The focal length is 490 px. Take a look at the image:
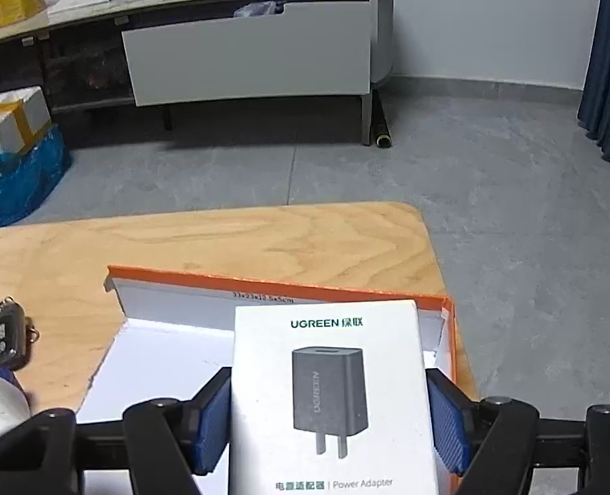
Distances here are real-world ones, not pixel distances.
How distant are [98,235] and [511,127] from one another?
1350 millimetres

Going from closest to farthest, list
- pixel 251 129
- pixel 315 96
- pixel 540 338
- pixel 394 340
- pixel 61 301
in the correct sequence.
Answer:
pixel 394 340
pixel 61 301
pixel 540 338
pixel 251 129
pixel 315 96

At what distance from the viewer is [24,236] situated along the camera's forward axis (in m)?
0.45

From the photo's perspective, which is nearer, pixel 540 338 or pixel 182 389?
pixel 182 389

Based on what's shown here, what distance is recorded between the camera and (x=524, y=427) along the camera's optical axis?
0.262 ft

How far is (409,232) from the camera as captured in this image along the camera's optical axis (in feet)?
1.36

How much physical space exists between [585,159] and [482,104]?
16.37 inches

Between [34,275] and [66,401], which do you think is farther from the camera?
[34,275]

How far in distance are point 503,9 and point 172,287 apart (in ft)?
4.89

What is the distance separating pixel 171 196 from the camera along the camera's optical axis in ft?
3.92

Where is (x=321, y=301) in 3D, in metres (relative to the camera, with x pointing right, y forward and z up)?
(0.010, 0.299, -0.033)

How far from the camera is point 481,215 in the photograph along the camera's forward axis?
1.08m

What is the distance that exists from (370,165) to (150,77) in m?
0.61

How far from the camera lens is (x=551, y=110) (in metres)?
1.52

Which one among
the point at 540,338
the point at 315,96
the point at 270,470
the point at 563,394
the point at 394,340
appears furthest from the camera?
the point at 315,96

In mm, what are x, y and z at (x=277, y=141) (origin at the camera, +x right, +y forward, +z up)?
(-79, 1374, 300)

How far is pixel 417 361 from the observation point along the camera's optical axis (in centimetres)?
12.7

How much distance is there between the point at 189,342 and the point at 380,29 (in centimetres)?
105.4

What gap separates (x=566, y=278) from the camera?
0.90 meters

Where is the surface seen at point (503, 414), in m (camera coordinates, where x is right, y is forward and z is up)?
(0.038, 0.086, -0.032)

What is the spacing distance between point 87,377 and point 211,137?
1.19 metres

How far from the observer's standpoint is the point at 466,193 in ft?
3.77

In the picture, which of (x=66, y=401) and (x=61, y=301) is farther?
(x=61, y=301)
